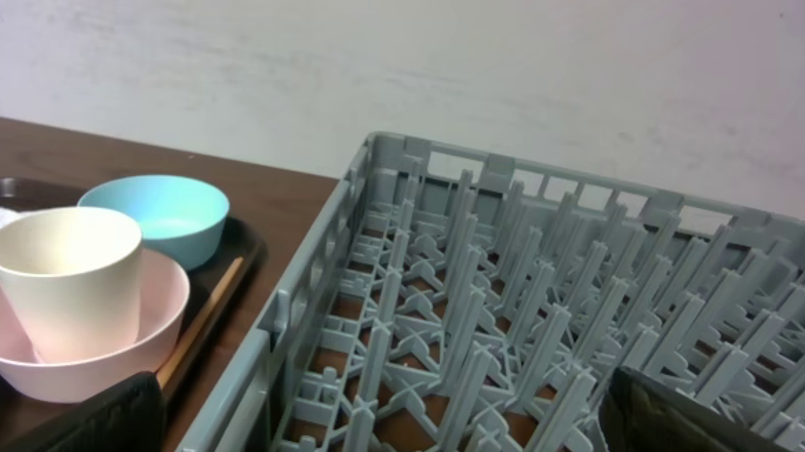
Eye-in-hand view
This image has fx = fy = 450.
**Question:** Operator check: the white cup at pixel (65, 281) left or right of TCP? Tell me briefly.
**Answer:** Left, as far as I can tell.

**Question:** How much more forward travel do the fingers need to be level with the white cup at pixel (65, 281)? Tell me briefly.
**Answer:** About 0.126 metres.

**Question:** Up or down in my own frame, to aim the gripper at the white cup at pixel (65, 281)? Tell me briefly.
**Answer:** It's down in the gripper's frame.

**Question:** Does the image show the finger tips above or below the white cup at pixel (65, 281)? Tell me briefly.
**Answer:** The finger tips appear below the white cup at pixel (65, 281) in the image.

